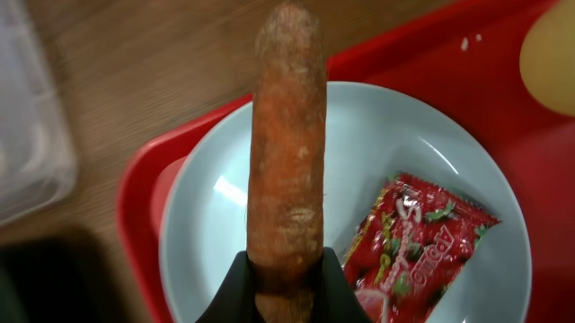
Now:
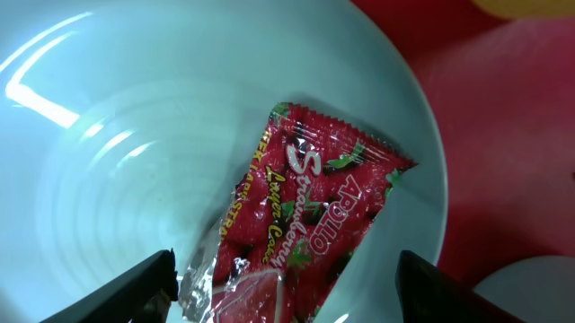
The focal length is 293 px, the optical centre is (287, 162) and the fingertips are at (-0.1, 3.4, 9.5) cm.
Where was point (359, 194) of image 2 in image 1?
[452, 241]
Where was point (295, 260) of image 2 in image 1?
[398, 289]
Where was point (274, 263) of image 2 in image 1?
[382, 287]
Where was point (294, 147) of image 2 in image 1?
[401, 201]
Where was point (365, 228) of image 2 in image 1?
[457, 269]
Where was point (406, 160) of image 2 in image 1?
[491, 217]
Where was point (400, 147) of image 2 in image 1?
[485, 207]
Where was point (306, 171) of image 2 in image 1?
[410, 218]
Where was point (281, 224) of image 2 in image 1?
[390, 254]
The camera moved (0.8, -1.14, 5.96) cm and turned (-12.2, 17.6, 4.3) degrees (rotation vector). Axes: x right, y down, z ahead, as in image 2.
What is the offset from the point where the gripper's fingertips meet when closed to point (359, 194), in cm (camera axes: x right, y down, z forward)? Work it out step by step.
Same point in image 1: (452, 241)
Lens distortion: small
Without the rotation = (452, 241) rotated by (12.2, -17.6, -4.3) degrees = (348, 164)
Parallax in y = 164 - 194 = -30 px
Pixels from centre = 164 - 162 = 2 px
Depth = (focal length × move down - pixels from centre × move ahead) / parallax = (293 × (-1.14) - 2 × 5.96) / (-30) = (-334.02 - 11.92) / (-30) = -345.94 / (-30) = 11.5 cm
Right of the camera = (x - centre x) × depth / focal length = (359 - 287) × 11.5 / 293 = 2.8 cm
Down from the camera = (y - centre y) × depth / focal length = (194 - 162) × 11.5 / 293 = 1.3 cm
Offset = (right, down, depth) - fingertips = (2.8, 1.3, 11.5) - (-0.1, 3.4, 9.5) = (2.9, -2.1, 2.0) cm
Is that point where the fingertips would close? no
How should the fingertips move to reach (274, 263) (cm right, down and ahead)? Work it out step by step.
Same point in image 1: (382, 287)
Lens distortion: small
Without the rotation = (382, 287) rotated by (12.2, -17.6, -4.3) degrees = (292, 210)
Parallax in y = 210 - 263 = -53 px
Pixels from centre = 210 - 162 = 48 px
Depth = (focal length × move down - pixels from centre × move ahead) / parallax = (293 × (-1.14) - 48 × 5.96) / (-53) = (-334.02 - 286.08) / (-53) = -620.1 / (-53) = 11.7 cm
Right of the camera = (x - centre x) × depth / focal length = (274 - 287) × 11.7 / 293 = -0.5 cm
Down from the camera = (y - centre y) × depth / focal length = (263 - 162) × 11.7 / 293 = 4.0 cm
Offset = (right, down, depth) - fingertips = (-0.5, 4.0, 11.7) - (-0.1, 3.4, 9.5) = (-0.4, 0.6, 2.2) cm
Is that point where the fingertips would close? no
